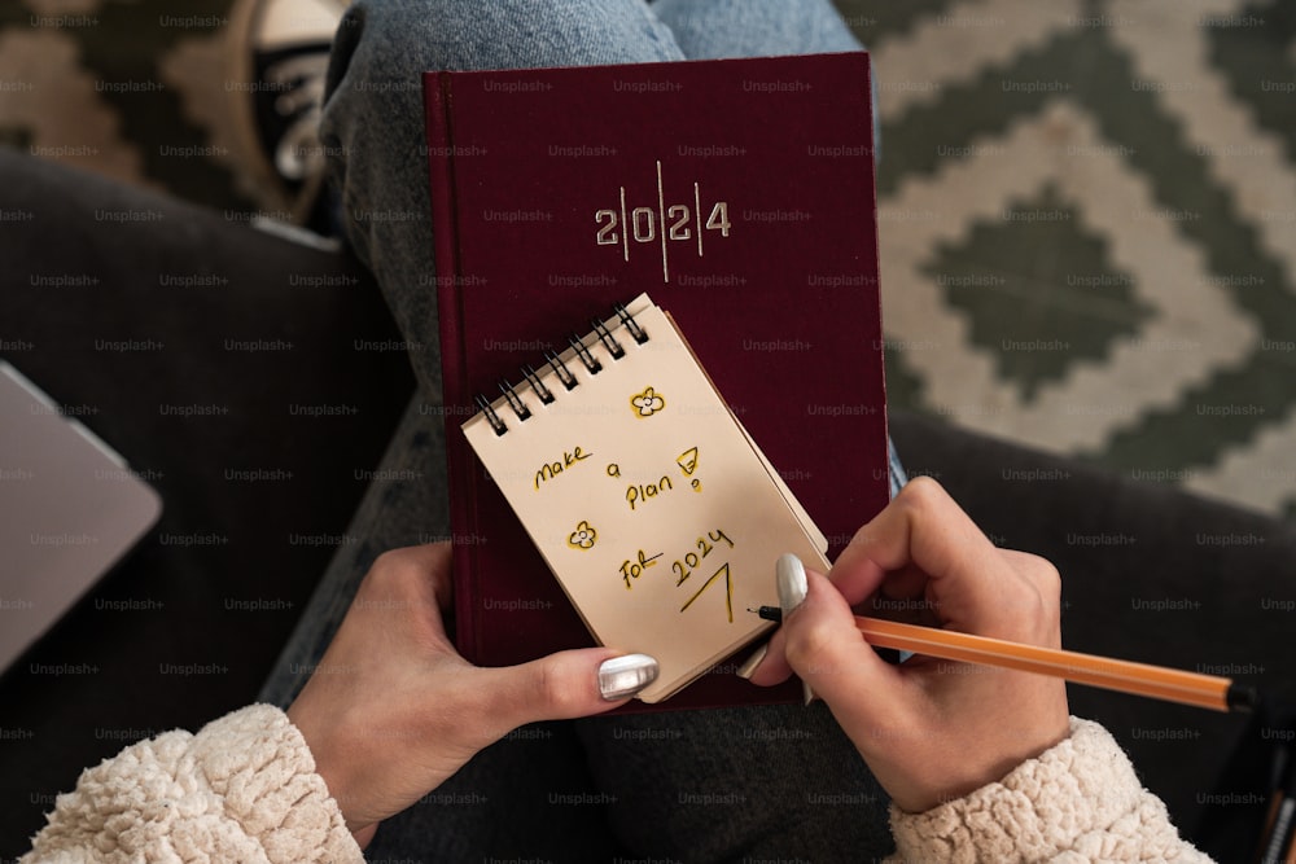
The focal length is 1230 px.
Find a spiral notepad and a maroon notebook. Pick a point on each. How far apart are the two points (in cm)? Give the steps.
Spiral notepad: at (642, 492), depth ≈ 38.5 cm
Maroon notebook: at (683, 240), depth ≈ 40.2 cm
Difference across the image ≈ 8.3 cm
Depth difference = 40.2 - 38.5 = 1.7 cm
Distance = √(difference across the image² + depth difference²) = √(8.3² + 1.7²) = 8.5 cm
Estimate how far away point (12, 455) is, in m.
0.492
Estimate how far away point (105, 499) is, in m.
0.488
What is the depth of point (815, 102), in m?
0.400
